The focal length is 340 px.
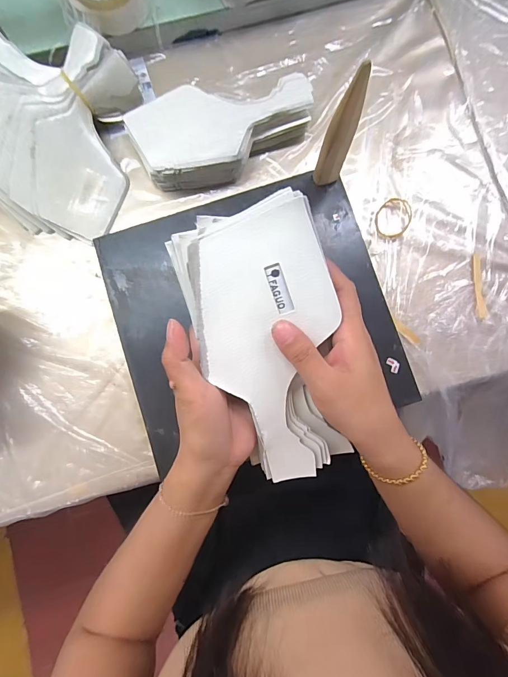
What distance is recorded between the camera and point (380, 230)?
42.3 cm

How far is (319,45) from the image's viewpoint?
1.468 feet

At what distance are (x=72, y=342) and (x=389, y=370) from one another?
37.5 cm

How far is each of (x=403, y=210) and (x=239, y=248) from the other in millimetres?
297

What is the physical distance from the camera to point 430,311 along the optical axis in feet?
1.345

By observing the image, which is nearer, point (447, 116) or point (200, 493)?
point (200, 493)

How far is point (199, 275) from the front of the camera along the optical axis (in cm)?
23.0

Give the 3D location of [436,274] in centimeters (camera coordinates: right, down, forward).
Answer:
(22.7, -7.9, 42.0)

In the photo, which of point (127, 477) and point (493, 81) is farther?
point (493, 81)

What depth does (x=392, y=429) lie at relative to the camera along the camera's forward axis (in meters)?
0.245

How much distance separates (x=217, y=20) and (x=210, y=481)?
55.0 centimetres

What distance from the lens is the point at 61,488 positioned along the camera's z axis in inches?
14.88

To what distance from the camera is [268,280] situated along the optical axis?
0.231 metres

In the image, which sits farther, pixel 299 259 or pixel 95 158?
pixel 95 158

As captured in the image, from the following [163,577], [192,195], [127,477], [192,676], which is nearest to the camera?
[192,676]

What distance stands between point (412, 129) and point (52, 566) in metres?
1.413

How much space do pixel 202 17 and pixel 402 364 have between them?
0.503 metres

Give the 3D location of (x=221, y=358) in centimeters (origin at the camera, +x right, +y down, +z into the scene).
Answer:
(-2.4, 1.5, 24.8)

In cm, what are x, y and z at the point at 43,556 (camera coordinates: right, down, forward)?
(-64.7, 67.2, 102.4)

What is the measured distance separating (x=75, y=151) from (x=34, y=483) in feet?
1.265

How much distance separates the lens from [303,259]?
0.736 feet

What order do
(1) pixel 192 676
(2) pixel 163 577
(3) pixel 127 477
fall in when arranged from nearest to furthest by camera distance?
(1) pixel 192 676
(2) pixel 163 577
(3) pixel 127 477

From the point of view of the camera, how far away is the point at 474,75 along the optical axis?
442 millimetres
